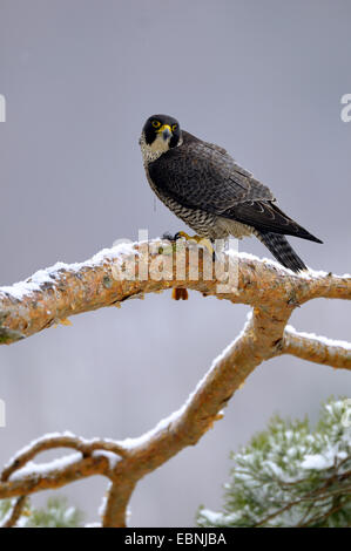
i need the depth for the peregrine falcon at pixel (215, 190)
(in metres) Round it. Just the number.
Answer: 1.7
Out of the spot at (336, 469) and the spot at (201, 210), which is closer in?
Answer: spot at (201, 210)
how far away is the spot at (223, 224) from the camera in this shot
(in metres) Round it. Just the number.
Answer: 1.7
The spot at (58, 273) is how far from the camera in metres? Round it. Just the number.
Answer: 1.4
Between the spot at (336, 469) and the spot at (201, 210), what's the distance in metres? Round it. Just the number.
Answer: 0.7
